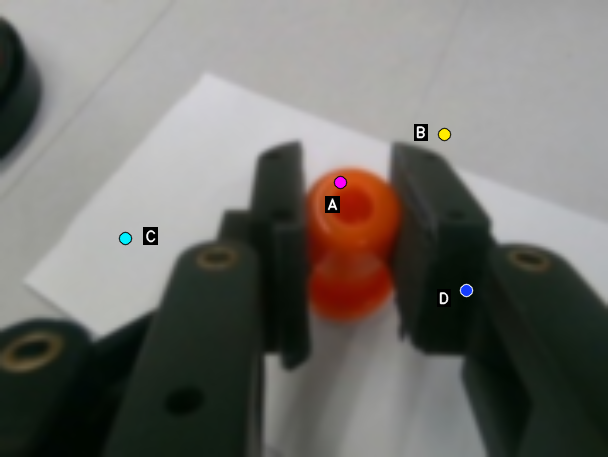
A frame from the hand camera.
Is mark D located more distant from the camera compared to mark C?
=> no
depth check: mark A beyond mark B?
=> no
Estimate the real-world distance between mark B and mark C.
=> 0.089 metres
